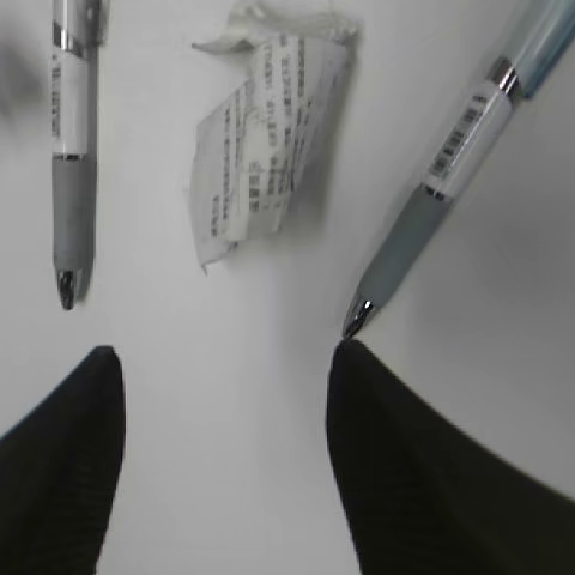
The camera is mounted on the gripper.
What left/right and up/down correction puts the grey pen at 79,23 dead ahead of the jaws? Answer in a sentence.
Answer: The end effector points straight at the grey pen at 79,23 after shifting 0.04 meters left and 0.07 meters up.
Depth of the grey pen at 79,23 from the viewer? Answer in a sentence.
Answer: The grey pen at 79,23 is at a depth of 0.18 meters.
